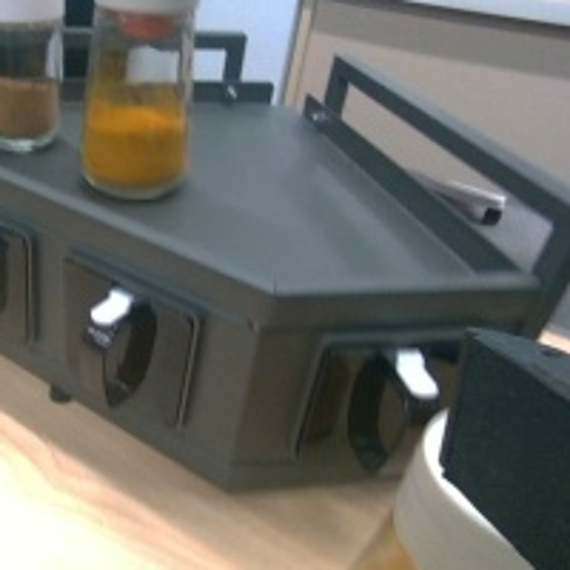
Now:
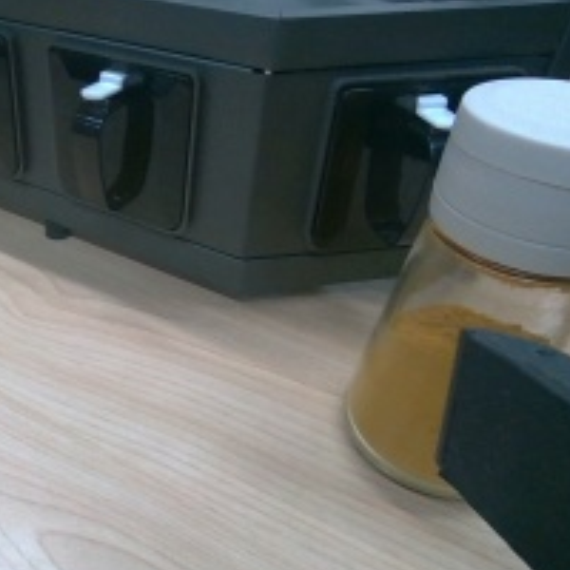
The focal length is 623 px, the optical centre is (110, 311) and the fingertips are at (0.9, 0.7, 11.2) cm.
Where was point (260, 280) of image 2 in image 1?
[247, 480]
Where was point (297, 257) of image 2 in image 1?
[282, 467]
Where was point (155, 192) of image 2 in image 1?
[153, 391]
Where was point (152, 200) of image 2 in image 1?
[150, 399]
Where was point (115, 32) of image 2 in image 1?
[126, 260]
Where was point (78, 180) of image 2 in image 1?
[82, 375]
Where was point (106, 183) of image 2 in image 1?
[108, 379]
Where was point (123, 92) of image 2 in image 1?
[130, 314]
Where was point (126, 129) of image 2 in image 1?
[130, 335]
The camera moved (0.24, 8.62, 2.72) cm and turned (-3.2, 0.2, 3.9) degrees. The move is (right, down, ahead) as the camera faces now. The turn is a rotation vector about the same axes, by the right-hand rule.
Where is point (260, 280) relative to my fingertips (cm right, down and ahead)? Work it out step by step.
Same point in image 1: (247, 480)
Lens distortion: small
Corrected for the turn = (247, 480) rotated by (3.2, -0.2, -3.9) degrees = (253, 434)
Parallax in y = 434 − 280 = 154 px
Pixels from centre = 434 − 311 = 123 px
Depth = (focal length × move down − pixels from centre × move ahead) ÷ parallax = (623 × 8.62 − 123 × 2.72) ÷ 154 = (5370.26 − 334.56) ÷ 154 = 5035.7 ÷ 154 = 32.7 cm
Right of the camera = (x − centre x) × depth ÷ focal length = (260 − 110) × 32.7 ÷ 623 = 7.9 cm
Down from the camera = (y − centre y) × depth ÷ focal length = (280 − 311) × 32.7 ÷ 623 = -1.6 cm
Offset = (right, down, depth) − fingertips = (7.9, -1.6, 32.7) − (0.9, 0.7, 11.2) = (7.0, -2.3, 21.5) cm
Between the fingers? no
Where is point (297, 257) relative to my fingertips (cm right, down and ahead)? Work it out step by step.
Same point in image 1: (282, 467)
Lens distortion: small
Corrected for the turn = (282, 467) rotated by (3.2, -0.2, -3.9) degrees = (287, 419)
Parallax in y = 419 − 257 = 162 px
Pixels from centre = 419 − 311 = 108 px
Depth = (focal length × move down − pixels from centre × move ahead) ÷ parallax = (623 × 8.62 − 108 × 2.72) ÷ 162 = (5370.26 − 293.76) ÷ 162 = 5076.5 ÷ 162 = 31.3 cm
Right of the camera = (x − centre x) × depth ÷ focal length = (297 − 110) × 31.3 ÷ 623 = 9.4 cm
Down from the camera = (y − centre y) × depth ÷ focal length = (257 − 311) × 31.3 ÷ 623 = -2.7 cm
Offset = (right, down, depth) − fingertips = (9.4, -2.7, 31.3) − (0.9, 0.7, 11.2) = (8.5, -3.4, 20.1) cm
Between the fingers? no
